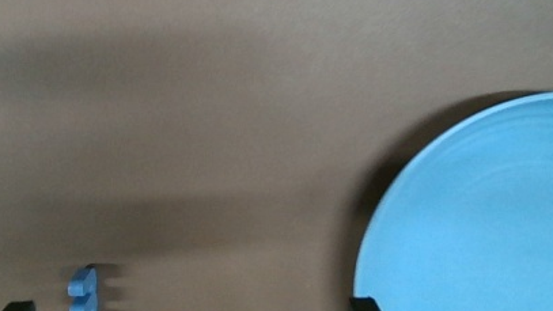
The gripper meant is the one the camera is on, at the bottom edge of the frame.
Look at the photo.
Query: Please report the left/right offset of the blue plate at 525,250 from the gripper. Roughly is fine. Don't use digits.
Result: Right seventeen centimetres.
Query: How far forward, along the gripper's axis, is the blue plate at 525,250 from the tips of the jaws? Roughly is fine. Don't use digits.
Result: Eleven centimetres.
